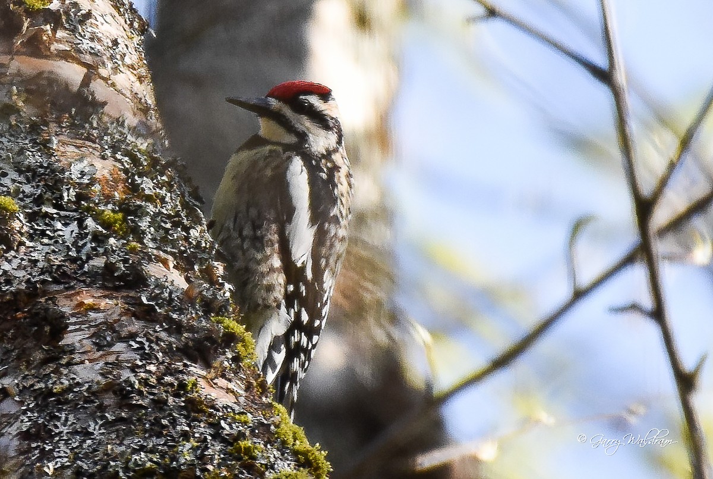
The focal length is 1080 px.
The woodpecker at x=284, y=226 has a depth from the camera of 60.2 cm.
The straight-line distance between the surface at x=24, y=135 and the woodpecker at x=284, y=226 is 20.0 cm.
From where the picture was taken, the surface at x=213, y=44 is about 59.6 cm away.
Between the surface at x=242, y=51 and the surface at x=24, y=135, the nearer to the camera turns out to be the surface at x=24, y=135.
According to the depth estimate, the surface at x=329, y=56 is 61.5 cm from the camera.
